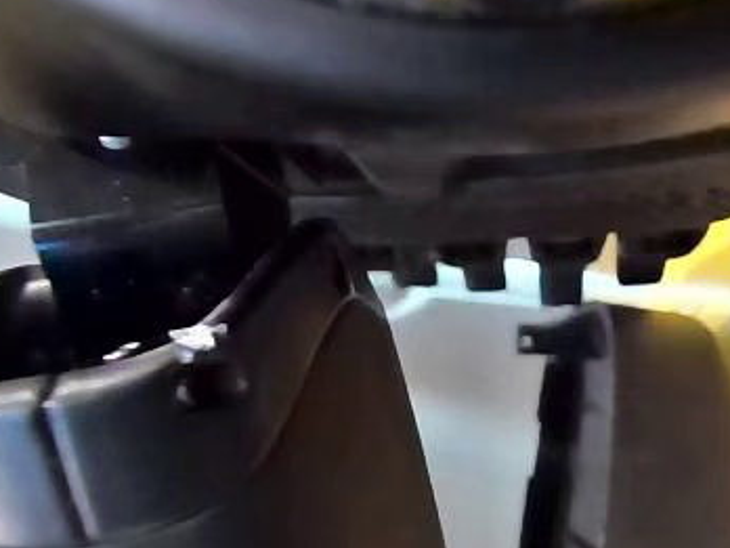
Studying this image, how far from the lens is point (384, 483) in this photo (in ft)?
0.245

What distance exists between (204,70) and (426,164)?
0.022 metres

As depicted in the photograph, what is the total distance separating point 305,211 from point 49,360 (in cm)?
3.3

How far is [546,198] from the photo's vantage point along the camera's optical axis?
72 mm

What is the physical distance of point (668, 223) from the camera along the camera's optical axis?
0.077m

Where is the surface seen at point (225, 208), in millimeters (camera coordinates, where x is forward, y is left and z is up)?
(64, 13, 6)

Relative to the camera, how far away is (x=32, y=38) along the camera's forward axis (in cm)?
5.8

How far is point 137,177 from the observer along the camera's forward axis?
0.217 feet

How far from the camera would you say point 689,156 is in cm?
6.0

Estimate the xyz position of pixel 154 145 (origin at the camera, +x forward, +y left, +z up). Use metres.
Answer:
(0.067, 0.020, 0.012)

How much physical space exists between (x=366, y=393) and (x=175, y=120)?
35 mm

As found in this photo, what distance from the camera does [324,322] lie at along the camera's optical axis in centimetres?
7.0

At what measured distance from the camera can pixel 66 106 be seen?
2.53 inches

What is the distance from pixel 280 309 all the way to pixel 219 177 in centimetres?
1.4

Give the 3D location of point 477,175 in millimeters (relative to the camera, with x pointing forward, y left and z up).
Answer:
(68, -12, 11)

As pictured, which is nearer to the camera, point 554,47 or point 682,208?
point 554,47

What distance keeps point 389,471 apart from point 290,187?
3.6 centimetres

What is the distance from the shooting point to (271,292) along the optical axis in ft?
0.206

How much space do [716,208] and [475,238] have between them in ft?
0.100
